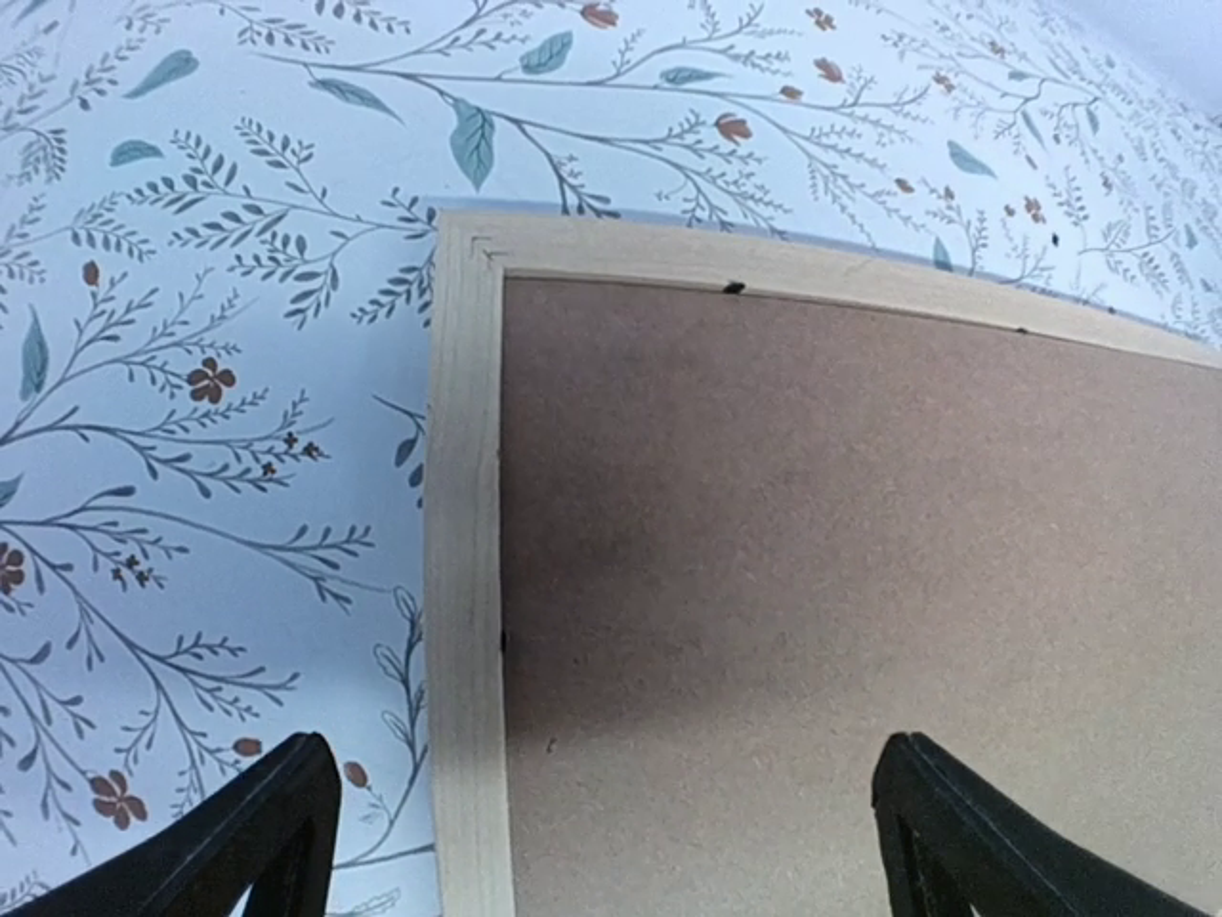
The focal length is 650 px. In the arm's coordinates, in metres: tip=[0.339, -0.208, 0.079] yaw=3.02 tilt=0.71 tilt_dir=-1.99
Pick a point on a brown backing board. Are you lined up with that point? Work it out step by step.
Brown backing board: pixel (804, 530)
Spot straight below the gripper: (541, 708)
Gap right in the picture: about 0.074 m
Gap up in the picture: about 0.047 m
Picture right, in the arm's axes = (cos(yaw), sin(yaw)) = (cos(3.02), sin(3.02)) = (-0.993, 0.121)
Picture up, in the arm's axes = (-sin(yaw), cos(yaw)) = (-0.121, -0.993)
Move = gap right * picture right + gap up * picture up = 0.074 * (-0.993, 0.121) + 0.047 * (-0.121, -0.993) = (-0.079, -0.038) m
New position = tip + move = (0.339, -0.208) + (-0.079, -0.038) = (0.260, -0.246) m
Distance to move = sqrt((-0.079)^2 + (-0.038)^2) = 0.088 m
Lined up (within 0.02 m)? 0.088 >= 0.02, so no
